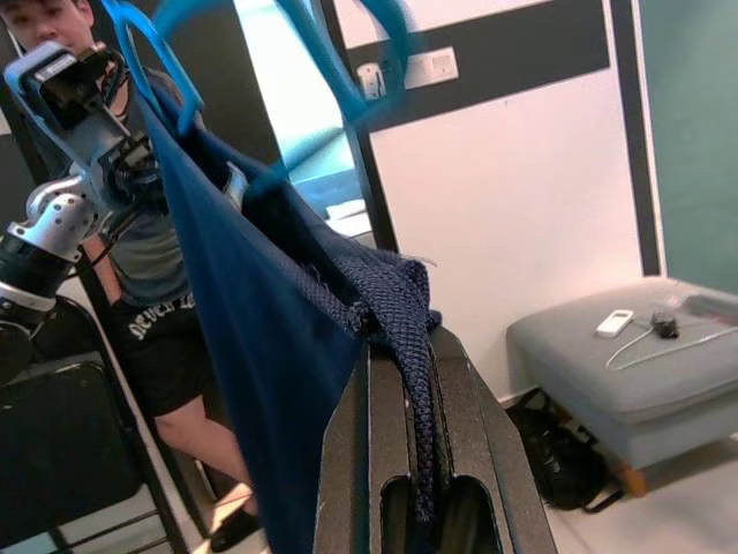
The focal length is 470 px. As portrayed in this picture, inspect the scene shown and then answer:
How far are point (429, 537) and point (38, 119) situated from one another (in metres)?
0.434

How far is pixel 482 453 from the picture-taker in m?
0.067

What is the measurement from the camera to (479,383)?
0.077 m

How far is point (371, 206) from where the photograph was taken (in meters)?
1.242

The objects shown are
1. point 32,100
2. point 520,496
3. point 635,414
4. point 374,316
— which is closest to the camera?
point 520,496

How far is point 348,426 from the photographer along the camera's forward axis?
72 millimetres

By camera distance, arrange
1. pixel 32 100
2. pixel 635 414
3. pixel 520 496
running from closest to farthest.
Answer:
1. pixel 520 496
2. pixel 32 100
3. pixel 635 414

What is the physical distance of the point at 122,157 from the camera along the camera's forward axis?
0.392 metres

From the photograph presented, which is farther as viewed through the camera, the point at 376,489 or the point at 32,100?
the point at 32,100

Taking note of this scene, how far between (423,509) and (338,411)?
1.9cm

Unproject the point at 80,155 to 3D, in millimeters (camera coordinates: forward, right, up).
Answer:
(387, -243, 94)

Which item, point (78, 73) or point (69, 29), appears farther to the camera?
point (69, 29)

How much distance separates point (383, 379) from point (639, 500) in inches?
46.89

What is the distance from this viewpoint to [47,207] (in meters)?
0.402

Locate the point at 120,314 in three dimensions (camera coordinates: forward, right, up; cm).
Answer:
(117.3, -63.3, -11.8)

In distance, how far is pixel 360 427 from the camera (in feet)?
0.236

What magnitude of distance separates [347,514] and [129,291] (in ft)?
4.098

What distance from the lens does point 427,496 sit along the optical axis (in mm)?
68

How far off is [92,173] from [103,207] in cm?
3.0

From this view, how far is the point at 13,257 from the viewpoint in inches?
15.35

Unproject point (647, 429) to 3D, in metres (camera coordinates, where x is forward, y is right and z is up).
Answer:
(0.911, 0.552, -0.321)

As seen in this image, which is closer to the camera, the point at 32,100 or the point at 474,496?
the point at 474,496
